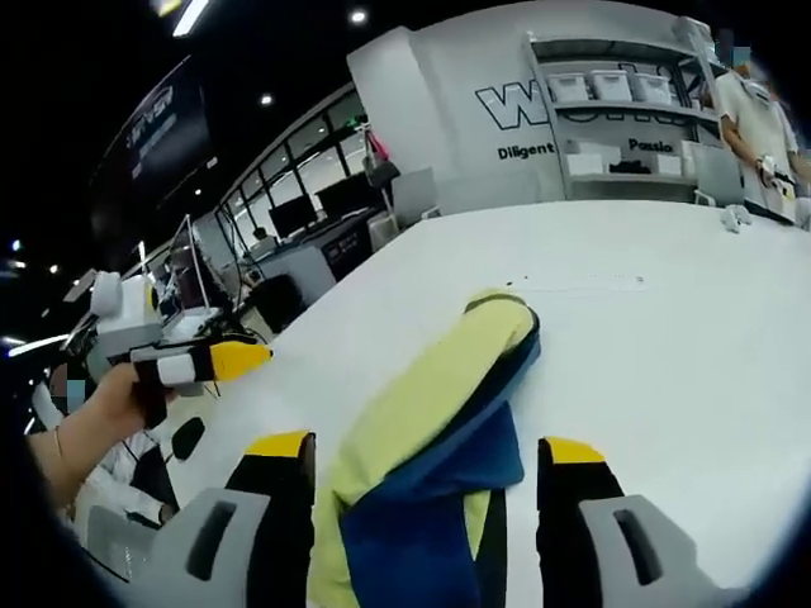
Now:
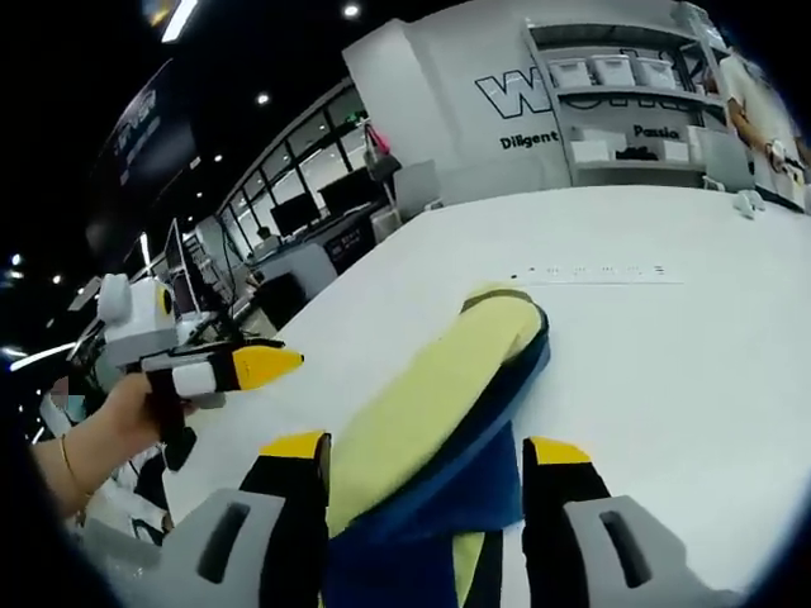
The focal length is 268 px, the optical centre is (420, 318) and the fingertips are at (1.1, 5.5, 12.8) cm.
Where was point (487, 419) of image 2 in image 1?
[489, 398]
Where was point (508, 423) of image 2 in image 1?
[505, 403]
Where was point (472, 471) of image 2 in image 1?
[474, 441]
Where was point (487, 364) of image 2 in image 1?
[485, 358]
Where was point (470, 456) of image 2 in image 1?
[472, 430]
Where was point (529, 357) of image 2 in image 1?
[522, 351]
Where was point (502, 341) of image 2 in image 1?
[500, 337]
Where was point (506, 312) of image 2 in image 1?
[503, 313]
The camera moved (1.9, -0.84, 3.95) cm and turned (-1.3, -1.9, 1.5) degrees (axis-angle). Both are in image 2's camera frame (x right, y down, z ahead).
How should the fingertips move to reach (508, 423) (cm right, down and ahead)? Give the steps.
In image 1: (505, 403)
Lens distortion: too large to triangulate
Estimated depth ≈ 17.4 cm
Right of the camera ≈ 6.3 cm
Down from the camera ≈ 7.6 cm
From the fingertips = (right, down, depth) - fingertips = (6.3, 7.6, 17.4) - (1.1, 5.5, 12.8) = (5.2, 2.1, 4.6) cm
Would the fingertips close on that exact spot? no
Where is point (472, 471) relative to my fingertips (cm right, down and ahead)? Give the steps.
In image 1: (474, 441)
Lens distortion: too large to triangulate
Estimated depth ≈ 14.0 cm
Right of the camera ≈ 3.1 cm
Down from the camera ≈ 9.2 cm
From the fingertips = (right, down, depth) - fingertips = (3.1, 9.2, 14.0) - (1.1, 5.5, 12.8) = (2.0, 3.7, 1.2) cm
Would the fingertips close on that exact spot? no
